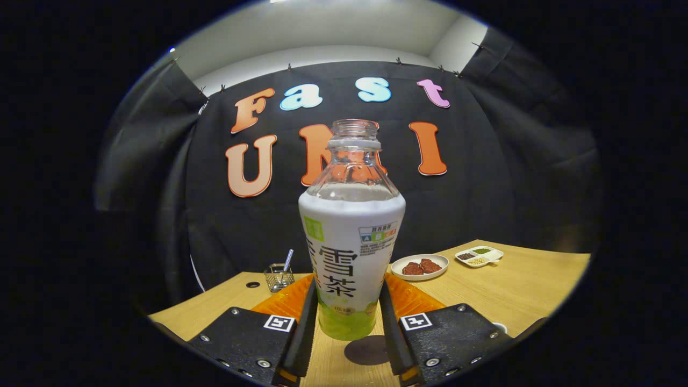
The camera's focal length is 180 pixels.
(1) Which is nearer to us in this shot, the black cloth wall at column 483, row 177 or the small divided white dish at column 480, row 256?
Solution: The small divided white dish is closest.
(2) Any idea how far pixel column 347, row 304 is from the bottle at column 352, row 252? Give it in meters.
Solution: Around 0.05 m.
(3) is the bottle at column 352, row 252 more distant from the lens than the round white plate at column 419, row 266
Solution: Nope.
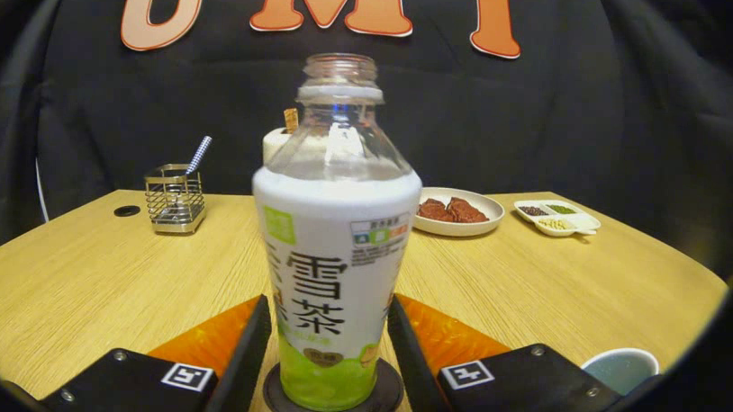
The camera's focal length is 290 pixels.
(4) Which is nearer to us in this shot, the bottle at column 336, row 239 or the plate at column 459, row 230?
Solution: The bottle is closest.
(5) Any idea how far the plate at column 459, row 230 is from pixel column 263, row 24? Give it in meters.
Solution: Around 0.55 m.
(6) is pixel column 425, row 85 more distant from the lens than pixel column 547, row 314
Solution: Yep.
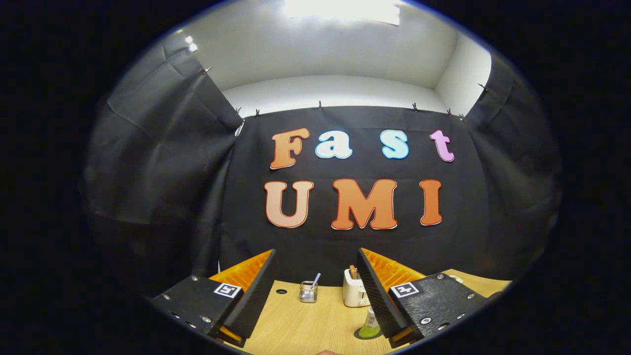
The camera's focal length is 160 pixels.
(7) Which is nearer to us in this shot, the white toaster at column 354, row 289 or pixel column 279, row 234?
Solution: The white toaster at column 354, row 289 is closest.
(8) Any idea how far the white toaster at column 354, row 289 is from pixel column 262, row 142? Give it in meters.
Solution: Around 1.09 m.
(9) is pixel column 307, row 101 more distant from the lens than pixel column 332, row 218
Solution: Yep.
